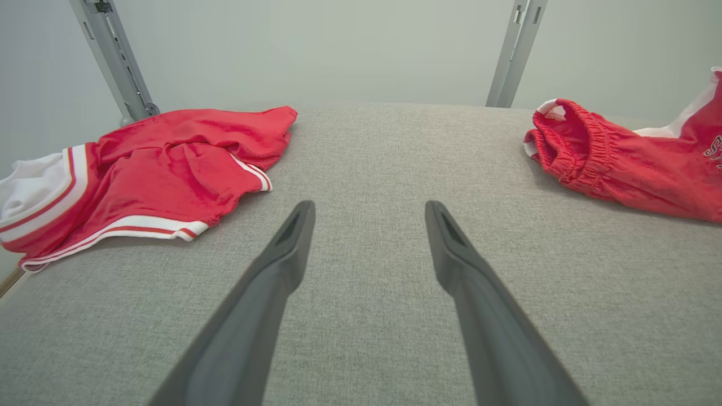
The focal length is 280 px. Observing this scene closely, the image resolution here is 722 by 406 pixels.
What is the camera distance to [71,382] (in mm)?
154

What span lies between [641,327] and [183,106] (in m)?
1.01

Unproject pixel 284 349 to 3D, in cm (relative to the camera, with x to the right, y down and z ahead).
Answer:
(-4.7, 9.6, 16.9)

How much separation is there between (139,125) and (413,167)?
32.6 cm

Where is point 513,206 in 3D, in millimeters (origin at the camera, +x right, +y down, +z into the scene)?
(141, 11, 253)

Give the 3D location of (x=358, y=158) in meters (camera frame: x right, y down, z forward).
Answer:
(-0.002, -0.041, 0.313)

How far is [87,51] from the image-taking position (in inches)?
22.30

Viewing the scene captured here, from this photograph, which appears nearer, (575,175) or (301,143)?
(575,175)

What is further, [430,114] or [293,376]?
[430,114]

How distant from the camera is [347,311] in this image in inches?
7.28

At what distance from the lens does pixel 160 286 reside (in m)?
0.20

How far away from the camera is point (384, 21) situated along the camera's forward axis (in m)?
0.66

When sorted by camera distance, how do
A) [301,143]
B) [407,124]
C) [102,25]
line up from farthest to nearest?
[102,25]
[407,124]
[301,143]

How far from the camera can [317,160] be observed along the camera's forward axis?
0.31m

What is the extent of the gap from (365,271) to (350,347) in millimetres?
52

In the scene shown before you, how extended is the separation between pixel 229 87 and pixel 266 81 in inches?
4.35

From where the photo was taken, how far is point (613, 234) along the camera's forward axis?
0.751 ft

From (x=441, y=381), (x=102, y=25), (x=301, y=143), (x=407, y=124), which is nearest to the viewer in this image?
(x=441, y=381)

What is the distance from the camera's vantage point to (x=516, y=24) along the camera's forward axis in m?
0.65

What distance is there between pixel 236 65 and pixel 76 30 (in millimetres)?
325

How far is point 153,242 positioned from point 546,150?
0.37 metres

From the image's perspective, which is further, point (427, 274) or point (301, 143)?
point (301, 143)

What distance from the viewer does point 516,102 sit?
0.76 metres
